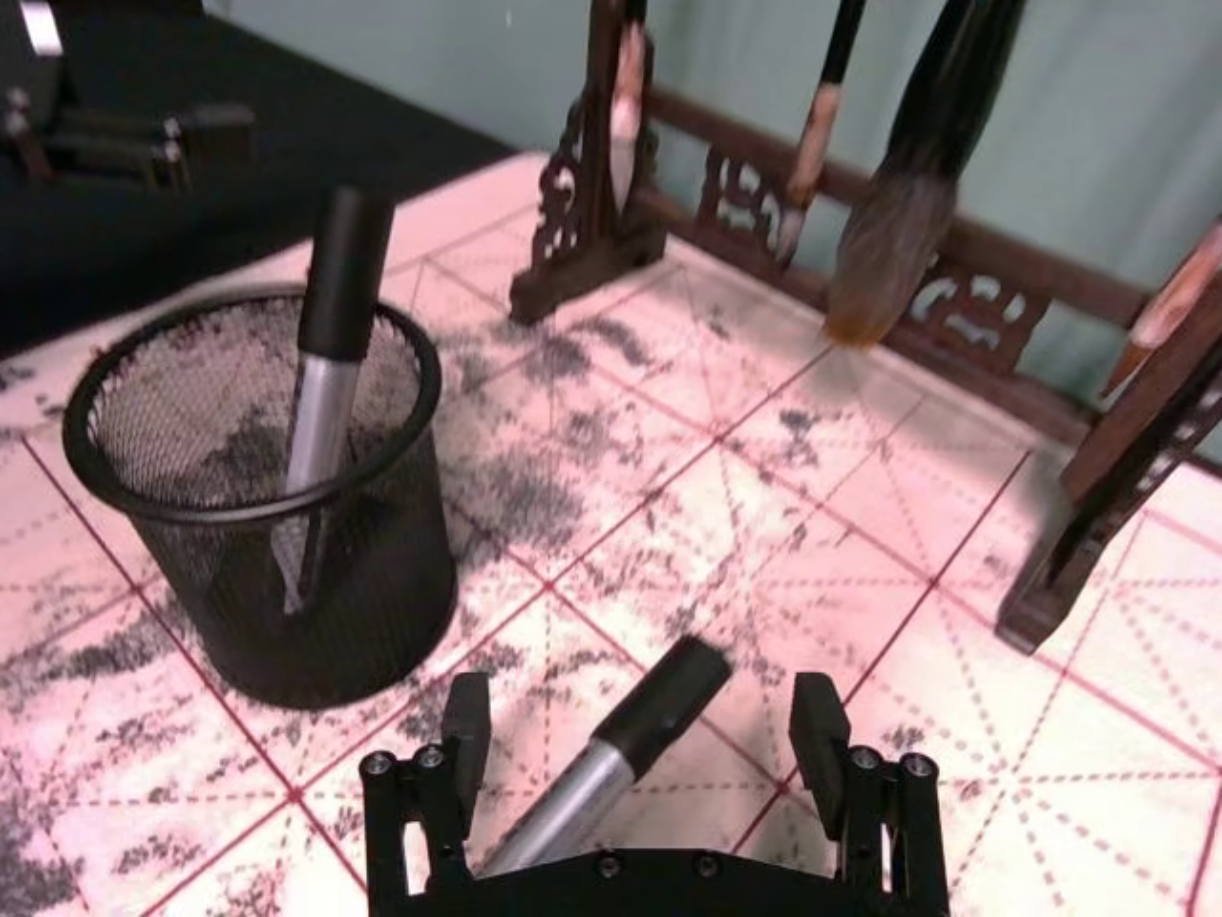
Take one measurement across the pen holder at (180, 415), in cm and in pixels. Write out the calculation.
Real span: about 12.7 cm
Edge pixels: (183, 310), (428, 652)
Apparent span = sqrt((428 - 183)^2 + (652 - 310)^2) = 421 px
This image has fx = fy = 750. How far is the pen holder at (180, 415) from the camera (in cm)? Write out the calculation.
Depth = focal length * real span / apparent span = 750 * 12.7 / 421 = 22.6 cm
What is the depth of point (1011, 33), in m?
0.202
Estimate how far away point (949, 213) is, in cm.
23.8
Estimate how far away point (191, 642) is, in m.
0.244
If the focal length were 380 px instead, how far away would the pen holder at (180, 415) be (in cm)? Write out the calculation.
Depth = focal length * real span / apparent span = 380 * 12.7 / 421 = 11.5 cm
